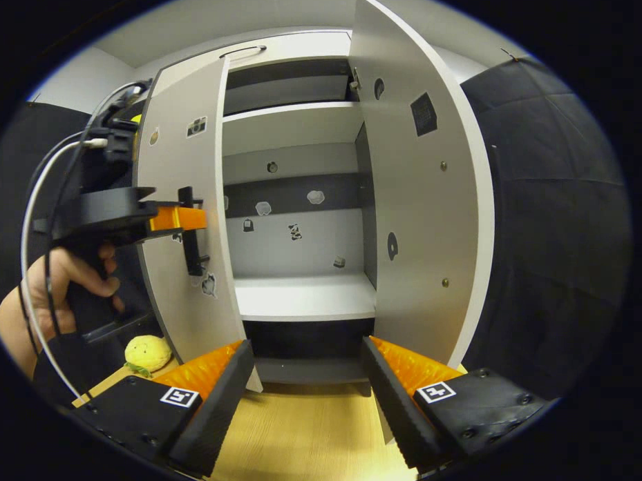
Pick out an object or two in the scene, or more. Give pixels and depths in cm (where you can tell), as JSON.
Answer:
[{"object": "shoe cabinet", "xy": [302, 297], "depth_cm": 48.4}, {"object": "wooden floor", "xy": [302, 431]}]

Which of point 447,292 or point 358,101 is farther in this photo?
point 358,101

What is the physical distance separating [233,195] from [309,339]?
0.536 meters

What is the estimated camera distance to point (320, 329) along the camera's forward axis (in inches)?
24.47

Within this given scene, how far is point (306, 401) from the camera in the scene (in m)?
0.429

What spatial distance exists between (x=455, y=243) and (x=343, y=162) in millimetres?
531

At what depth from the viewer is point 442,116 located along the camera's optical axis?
11.4 cm

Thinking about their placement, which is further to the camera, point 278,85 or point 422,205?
point 278,85

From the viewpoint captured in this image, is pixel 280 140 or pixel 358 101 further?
pixel 280 140

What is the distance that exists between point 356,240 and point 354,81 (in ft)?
1.547

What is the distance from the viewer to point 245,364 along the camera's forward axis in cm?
12.4

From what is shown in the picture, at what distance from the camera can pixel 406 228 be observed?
0.231 meters

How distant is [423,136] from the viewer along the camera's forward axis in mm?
152

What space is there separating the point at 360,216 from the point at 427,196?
0.452m

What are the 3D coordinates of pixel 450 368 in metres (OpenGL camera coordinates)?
(0.073, -0.078, -0.085)

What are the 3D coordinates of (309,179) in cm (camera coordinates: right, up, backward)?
(-3.0, 19.8, -61.1)

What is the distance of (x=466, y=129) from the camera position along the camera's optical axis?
96 millimetres

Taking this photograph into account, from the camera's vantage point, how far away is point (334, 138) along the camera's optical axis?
1.804 ft
